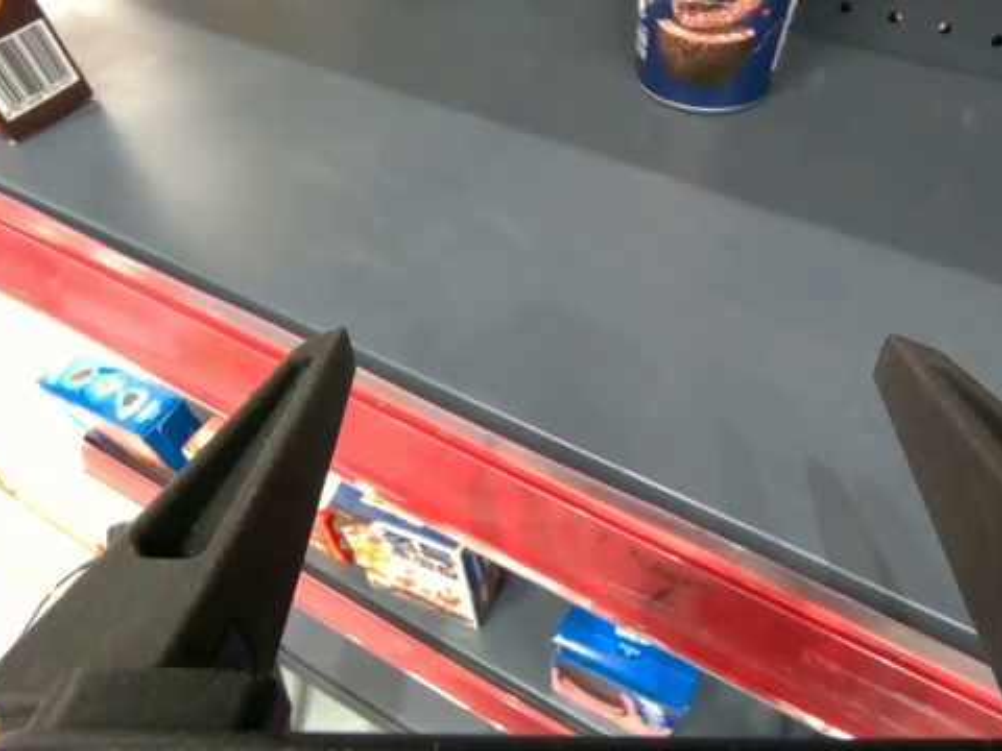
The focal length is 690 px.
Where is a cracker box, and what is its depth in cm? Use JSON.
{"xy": [618, 674], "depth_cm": 44.3}
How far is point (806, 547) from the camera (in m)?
0.208
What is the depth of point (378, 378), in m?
0.245
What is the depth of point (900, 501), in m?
0.217
